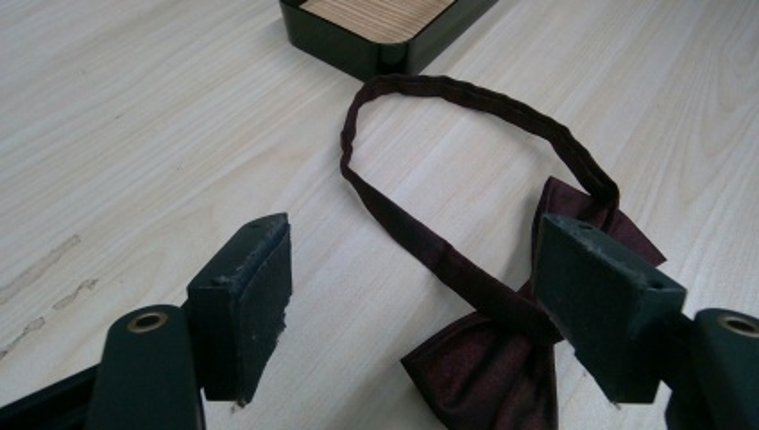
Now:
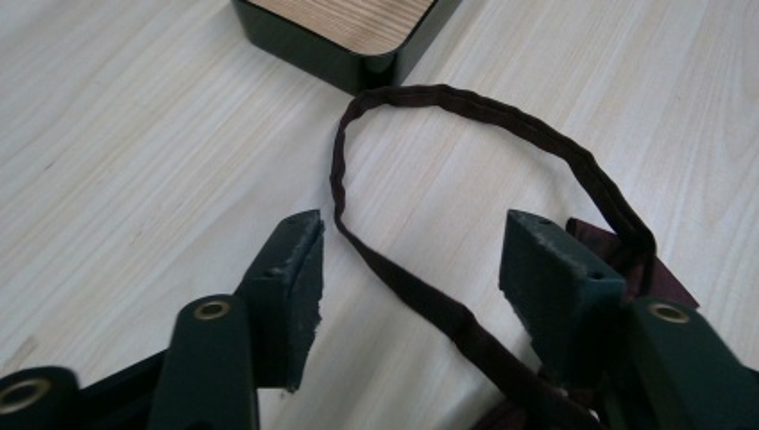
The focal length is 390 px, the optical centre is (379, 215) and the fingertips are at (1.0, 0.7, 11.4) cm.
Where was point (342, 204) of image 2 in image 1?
[349, 158]
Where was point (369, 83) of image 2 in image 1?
[384, 72]
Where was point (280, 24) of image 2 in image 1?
[315, 23]
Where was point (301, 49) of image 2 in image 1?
[331, 47]
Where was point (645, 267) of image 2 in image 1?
[609, 212]
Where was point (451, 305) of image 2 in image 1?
[432, 238]
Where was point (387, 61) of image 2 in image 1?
[400, 54]
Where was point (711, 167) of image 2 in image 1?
[687, 161]
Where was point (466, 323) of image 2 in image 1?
[445, 252]
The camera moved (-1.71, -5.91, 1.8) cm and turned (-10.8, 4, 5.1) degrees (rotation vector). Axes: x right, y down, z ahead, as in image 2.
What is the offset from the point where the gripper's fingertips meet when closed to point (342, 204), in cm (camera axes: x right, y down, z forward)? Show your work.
Match in image 1: (349, 158)
Lens distortion: small
Without the rotation = (349, 158) rotated by (10.8, -4, -5.1) degrees = (311, 83)
Parallax in y = 83 - 204 = -121 px
Pixels from centre = 83 - 215 = -132 px
Depth = (focal length · move down - pixels from centre · move ahead) / parallax = (390 · (-5.91) - (-132) · 1.8) / (-121) = (-2304.9 - (-237.6)) / (-121) = -2067.3 / (-121) = 17.1 cm
Right of the camera = (x - centre x) · depth / focal length = (342 - 379) · 17.1 / 390 = -1.6 cm
Down from the camera = (y - centre y) · depth / focal length = (204 - 215) · 17.1 / 390 = -0.5 cm
From the fingertips = (right, down, depth) - fingertips = (-1.6, -0.5, 17.1) - (1.0, 0.7, 11.4) = (-2.6, -1.2, 5.7) cm
Between the fingers? no
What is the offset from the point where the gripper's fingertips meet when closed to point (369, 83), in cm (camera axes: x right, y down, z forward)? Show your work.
Match in image 1: (384, 72)
Lens distortion: small
Without the rotation = (384, 72) rotated by (10.8, -4, -5.1) degrees = (338, -18)
Parallax in y = -18 - 83 = -101 px
Pixels from centre = -18 - 215 = -233 px
Depth = (focal length · move down - pixels from centre · move ahead) / parallax = (390 · (-5.91) - (-233) · 1.8) / (-101) = (-2304.9 - (-419.4)) / (-101) = -1885.5 / (-101) = 18.7 cm
Right of the camera = (x - centre x) · depth / focal length = (369 - 379) · 18.7 / 390 = -0.5 cm
Down from the camera = (y - centre y) · depth / focal length = (83 - 215) · 18.7 / 390 = -6.3 cm
From the fingertips = (right, down, depth) - fingertips = (-0.5, -6.3, 18.7) - (1.0, 0.7, 11.4) = (-1.5, -7.0, 7.3) cm
Between the fingers? no
